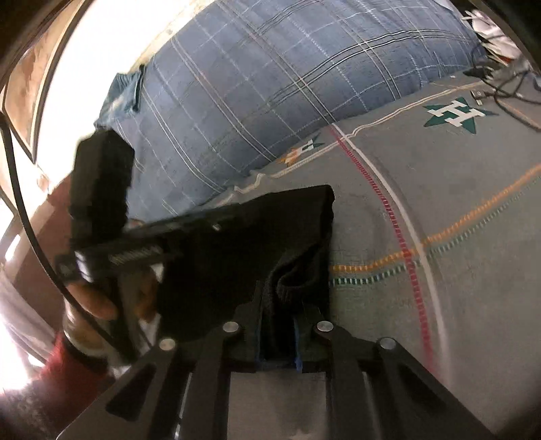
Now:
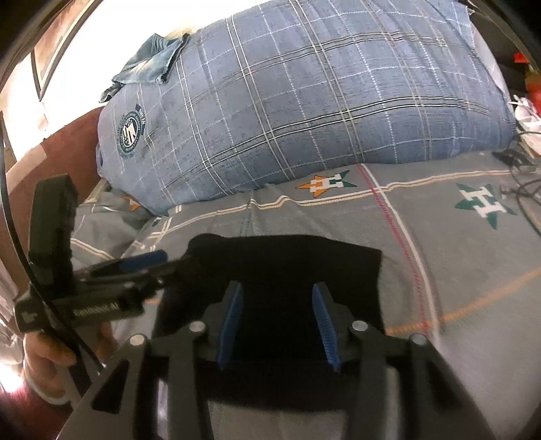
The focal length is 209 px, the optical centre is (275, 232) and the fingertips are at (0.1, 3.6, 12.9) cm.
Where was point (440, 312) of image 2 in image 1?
[422, 234]
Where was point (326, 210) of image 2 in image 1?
[297, 173]
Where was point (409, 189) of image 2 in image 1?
[375, 127]
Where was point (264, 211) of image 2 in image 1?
[246, 193]
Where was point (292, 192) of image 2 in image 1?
[270, 169]
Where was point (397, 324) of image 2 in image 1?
[370, 258]
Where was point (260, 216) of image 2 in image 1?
[242, 198]
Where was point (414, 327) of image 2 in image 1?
[392, 258]
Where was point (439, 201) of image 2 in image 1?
[406, 127]
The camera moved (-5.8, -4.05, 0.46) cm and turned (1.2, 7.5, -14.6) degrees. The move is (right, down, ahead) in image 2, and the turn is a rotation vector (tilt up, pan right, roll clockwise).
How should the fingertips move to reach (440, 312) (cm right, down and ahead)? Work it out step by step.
Match in image 1: (422, 234)
Lens distortion: too large to triangulate
Estimated depth ≈ 12.7 cm
Right of the camera ≈ 14.2 cm
Down from the camera ≈ 6.9 cm
From the fingertips = (right, down, depth) - fingertips = (14.2, 6.9, 12.7) - (0.1, 3.6, 12.9) = (14.1, 3.3, -0.2) cm
Is that point where the fingertips would close? no
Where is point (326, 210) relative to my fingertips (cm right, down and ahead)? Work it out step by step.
Match in image 1: (297, 173)
Lens distortion: small
Without the rotation = (297, 173) rotated by (-1.2, -7.5, 14.6) degrees = (283, 182)
Shift in x = 283 - 326 = -43 px
Pixels from centre = 283 - 275 = 8 px
Depth = (focal length · move right - pixels from centre · move ahead) / shift = (209 · (-5.8) - 8 · 0.46) / (-43) = (-1212.2 - 3.68) / (-43) = -1215.88 / (-43) = 28.3 cm
Right of the camera ≈ 7.0 cm
Down from the camera ≈ -3.1 cm
From the fingertips = (right, down, depth) - fingertips = (7.0, -3.1, 28.3) - (0.1, 3.6, 12.9) = (6.9, -6.7, 15.4) cm
Is that point where the fingertips would close? no
